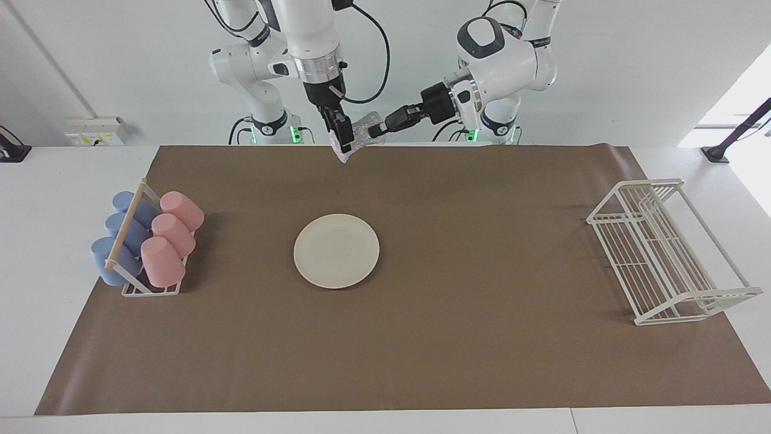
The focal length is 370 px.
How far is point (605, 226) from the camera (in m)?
1.053
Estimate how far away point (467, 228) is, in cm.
106.2
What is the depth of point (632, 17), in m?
1.557
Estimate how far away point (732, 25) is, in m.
1.603
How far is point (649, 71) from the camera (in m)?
1.769
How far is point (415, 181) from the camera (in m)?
1.165
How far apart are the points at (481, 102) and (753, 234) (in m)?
0.996
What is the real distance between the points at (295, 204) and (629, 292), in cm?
92.9
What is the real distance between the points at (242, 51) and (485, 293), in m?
0.964
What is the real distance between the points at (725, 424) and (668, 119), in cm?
177.2
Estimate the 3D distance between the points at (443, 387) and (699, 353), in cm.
61.7
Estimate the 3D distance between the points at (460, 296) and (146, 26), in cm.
161.7
